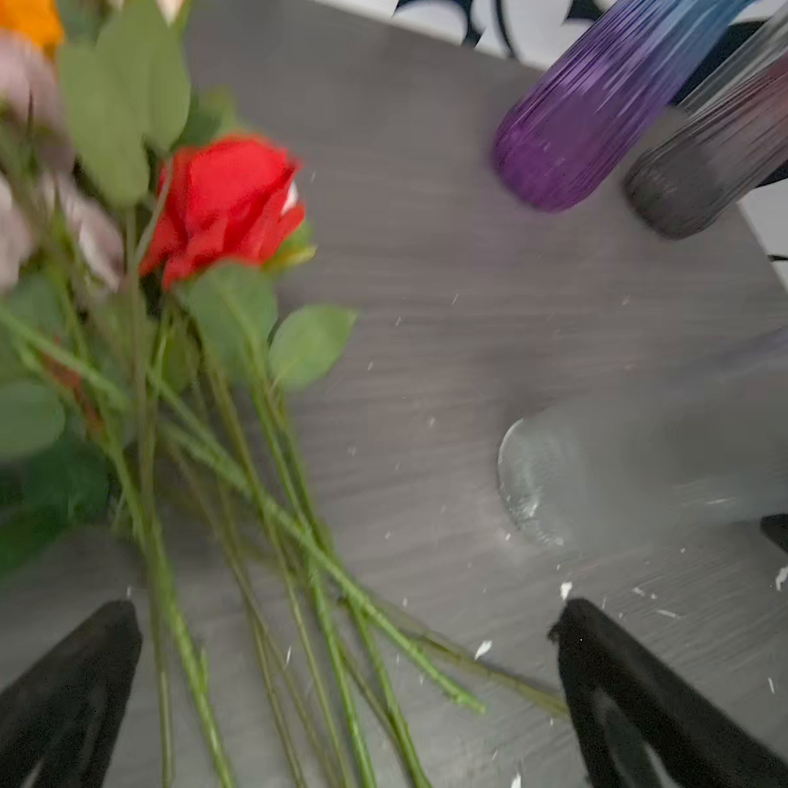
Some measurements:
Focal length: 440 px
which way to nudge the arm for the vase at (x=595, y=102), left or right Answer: Right, that's it.
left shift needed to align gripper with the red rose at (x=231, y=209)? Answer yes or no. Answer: yes
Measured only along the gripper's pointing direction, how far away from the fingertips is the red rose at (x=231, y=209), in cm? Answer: The red rose at (x=231, y=209): 13.9 centimeters.
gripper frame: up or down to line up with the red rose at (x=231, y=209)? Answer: Move up.
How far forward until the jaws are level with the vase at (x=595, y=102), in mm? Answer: Approximately 338 millimeters.
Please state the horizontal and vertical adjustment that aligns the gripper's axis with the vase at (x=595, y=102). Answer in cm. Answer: It's 20.5 centimeters right and 11.3 centimeters up.
